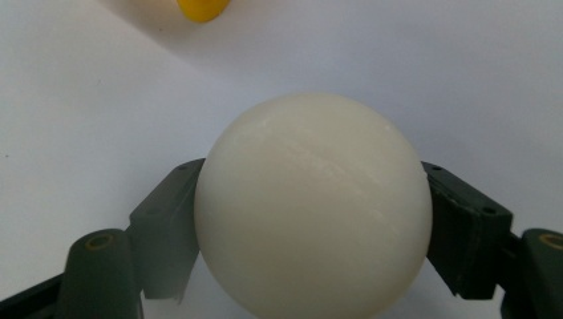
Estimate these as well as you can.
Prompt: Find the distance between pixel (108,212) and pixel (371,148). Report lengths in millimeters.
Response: 140 millimeters

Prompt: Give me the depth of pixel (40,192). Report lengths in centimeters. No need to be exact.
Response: 15 centimeters

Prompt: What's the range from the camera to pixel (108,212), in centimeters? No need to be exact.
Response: 15 centimeters

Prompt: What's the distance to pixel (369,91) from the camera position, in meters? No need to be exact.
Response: 0.15 meters

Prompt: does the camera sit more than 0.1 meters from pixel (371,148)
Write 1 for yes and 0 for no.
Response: 0

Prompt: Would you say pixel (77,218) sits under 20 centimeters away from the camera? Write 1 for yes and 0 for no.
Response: 1

